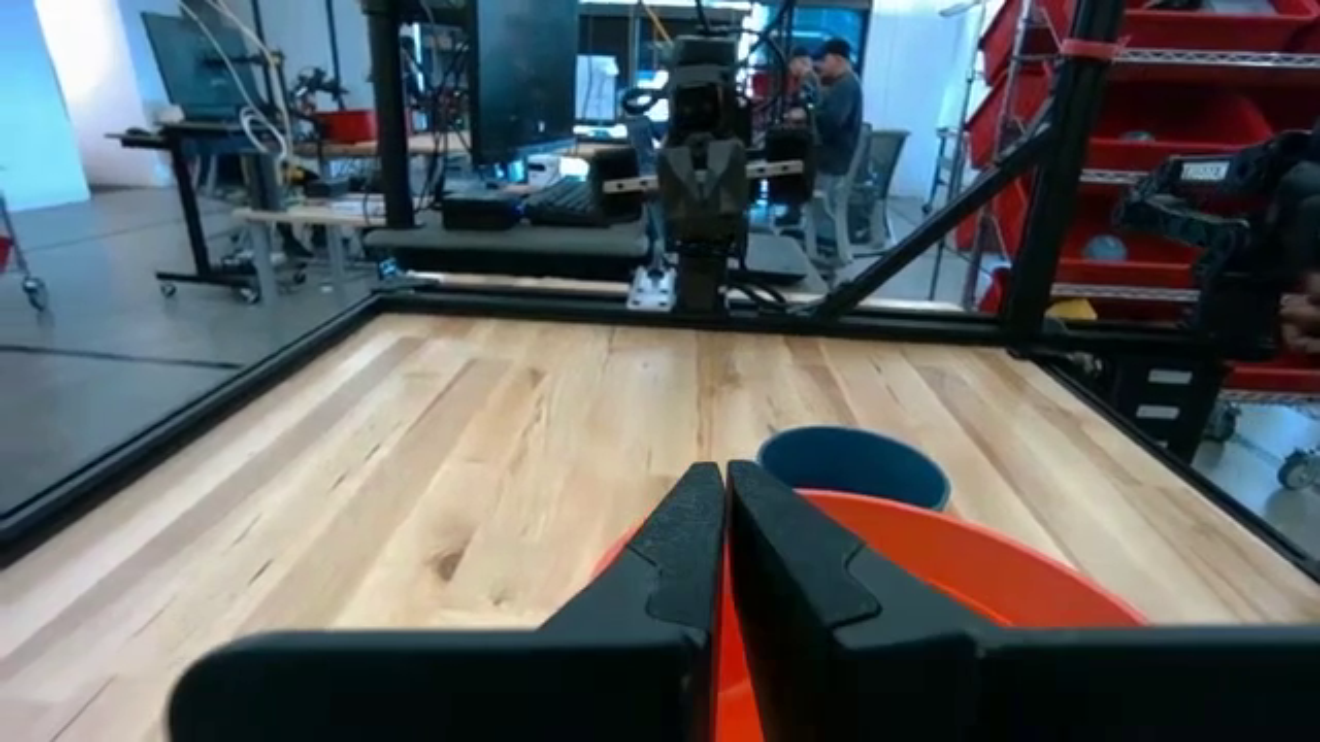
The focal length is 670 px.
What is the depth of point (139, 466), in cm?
43.0
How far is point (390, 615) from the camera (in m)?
0.33
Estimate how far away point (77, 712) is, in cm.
27.1
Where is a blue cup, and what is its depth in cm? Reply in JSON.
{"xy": [821, 456], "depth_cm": 31.5}
